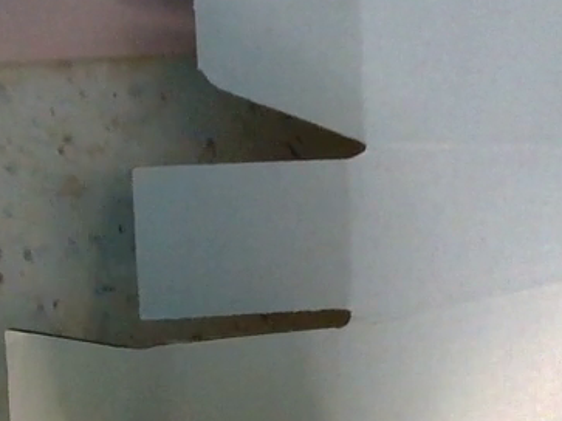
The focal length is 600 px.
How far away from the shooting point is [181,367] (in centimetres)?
8.8

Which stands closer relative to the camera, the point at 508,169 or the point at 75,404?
the point at 75,404

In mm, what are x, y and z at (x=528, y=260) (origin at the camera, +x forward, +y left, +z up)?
(127, -51, -11)

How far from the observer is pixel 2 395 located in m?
0.100

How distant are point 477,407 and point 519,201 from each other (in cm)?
4.3

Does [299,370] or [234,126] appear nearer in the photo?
[299,370]

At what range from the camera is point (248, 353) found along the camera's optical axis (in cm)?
9.3

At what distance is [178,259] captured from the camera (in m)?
0.091

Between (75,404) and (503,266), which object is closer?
(75,404)

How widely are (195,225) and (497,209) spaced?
0.210 ft

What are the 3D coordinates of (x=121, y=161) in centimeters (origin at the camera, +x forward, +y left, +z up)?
(11.2, 3.0, 0.9)

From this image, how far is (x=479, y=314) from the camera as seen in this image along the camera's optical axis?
120 millimetres

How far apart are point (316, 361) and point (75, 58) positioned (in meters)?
0.068

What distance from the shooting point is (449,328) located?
116mm

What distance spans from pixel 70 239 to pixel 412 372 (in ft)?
0.222

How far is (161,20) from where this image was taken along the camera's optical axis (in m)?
0.116

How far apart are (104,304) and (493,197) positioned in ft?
0.257

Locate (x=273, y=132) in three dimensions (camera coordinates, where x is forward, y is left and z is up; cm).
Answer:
(13.2, 0.2, 1.7)

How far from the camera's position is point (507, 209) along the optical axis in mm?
124

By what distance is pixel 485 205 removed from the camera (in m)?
0.121
